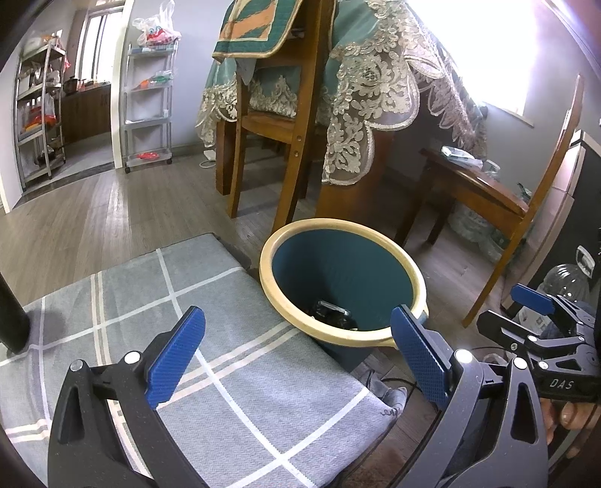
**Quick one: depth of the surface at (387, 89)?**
32.0 centimeters

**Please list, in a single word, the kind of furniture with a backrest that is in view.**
Chairs

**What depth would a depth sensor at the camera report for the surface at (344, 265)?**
47.7 centimeters

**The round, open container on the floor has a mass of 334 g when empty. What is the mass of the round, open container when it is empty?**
The container has a mass of 334 g when it is empty.

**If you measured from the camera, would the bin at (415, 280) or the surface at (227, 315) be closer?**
the surface at (227, 315)

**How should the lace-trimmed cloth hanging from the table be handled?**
It should be lifted gently and not pulled, so that the lace does not tear and nothing resting on it is dragged off.

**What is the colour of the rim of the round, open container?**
The rim of the container is a pale cream-yellow.

